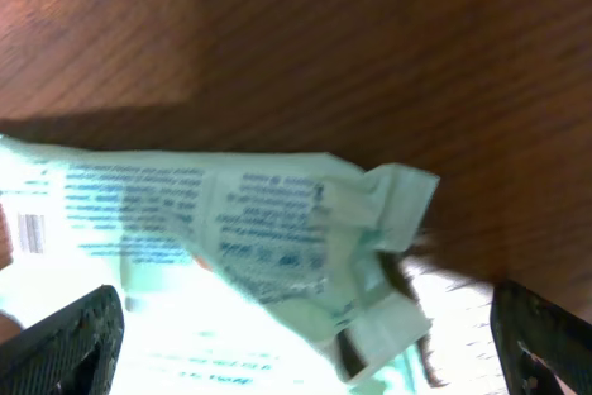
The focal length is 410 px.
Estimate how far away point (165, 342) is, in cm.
10.3
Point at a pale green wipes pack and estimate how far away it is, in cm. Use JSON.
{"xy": [282, 220], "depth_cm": 8.7}
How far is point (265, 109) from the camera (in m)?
0.100
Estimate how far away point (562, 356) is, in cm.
7.2
